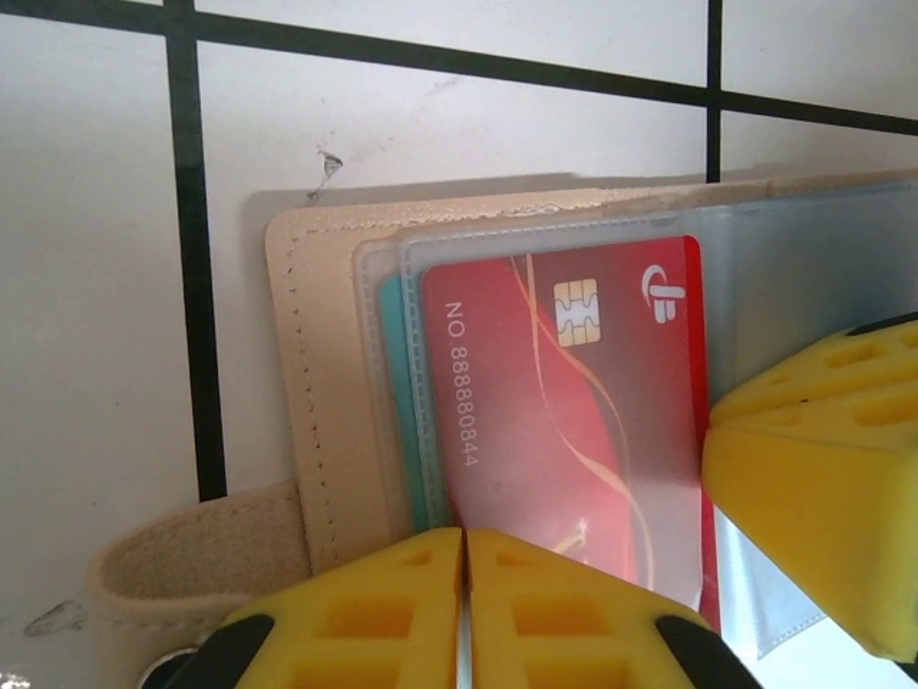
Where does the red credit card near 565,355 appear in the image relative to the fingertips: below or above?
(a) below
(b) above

b

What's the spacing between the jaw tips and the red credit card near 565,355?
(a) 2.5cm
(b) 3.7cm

b

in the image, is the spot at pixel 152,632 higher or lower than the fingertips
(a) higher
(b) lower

b

